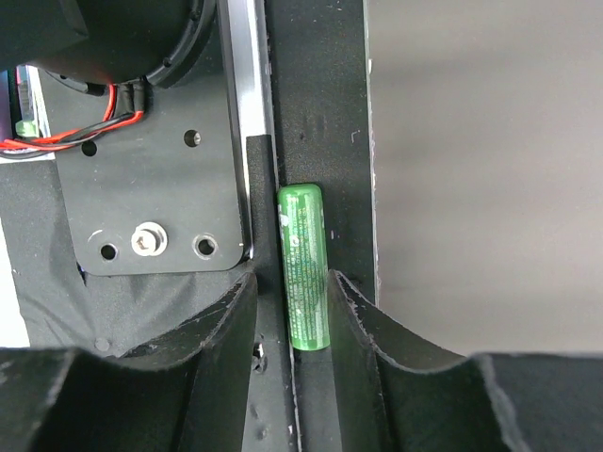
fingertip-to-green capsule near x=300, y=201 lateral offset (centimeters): 0.3 to the right
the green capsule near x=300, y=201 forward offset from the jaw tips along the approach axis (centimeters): 2.0
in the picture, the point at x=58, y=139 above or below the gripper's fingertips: above
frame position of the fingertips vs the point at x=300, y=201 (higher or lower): lower
